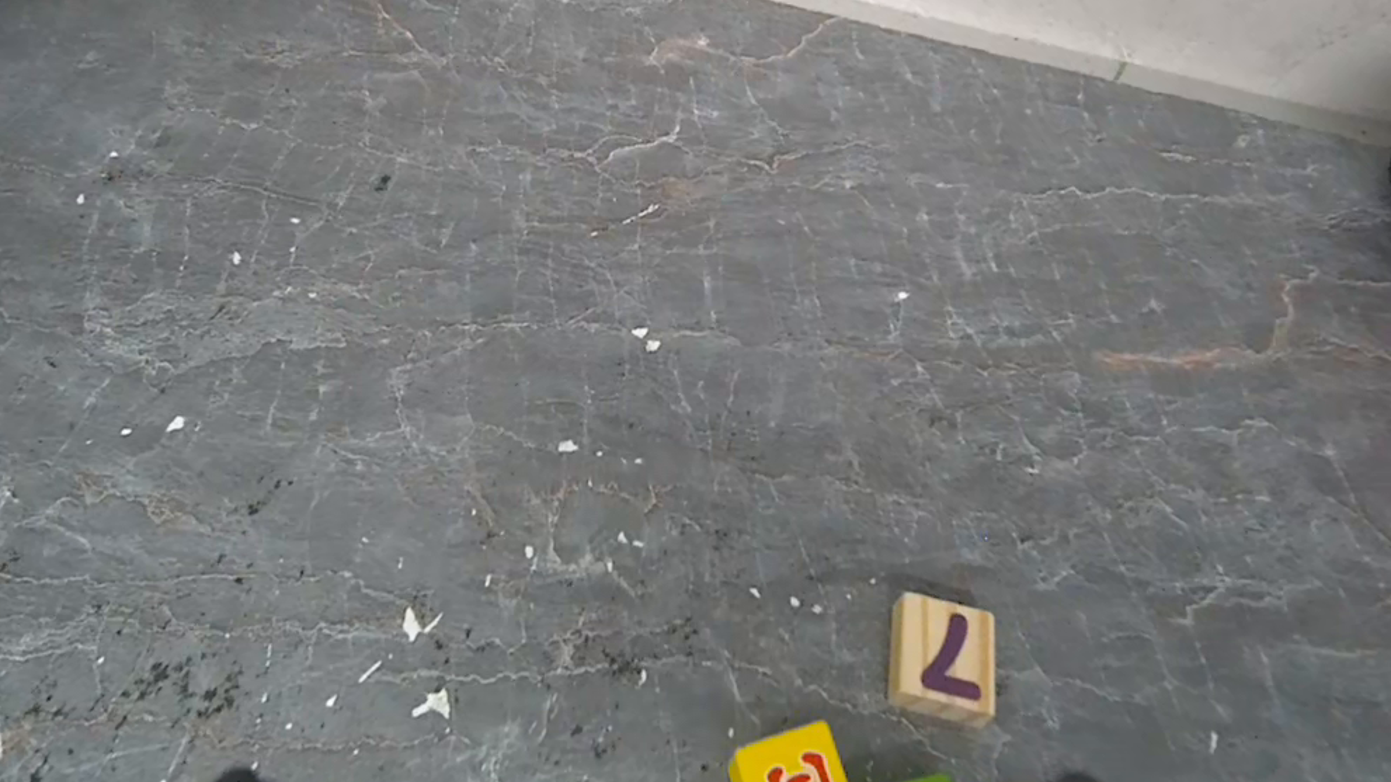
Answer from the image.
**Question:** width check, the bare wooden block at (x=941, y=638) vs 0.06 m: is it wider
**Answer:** no

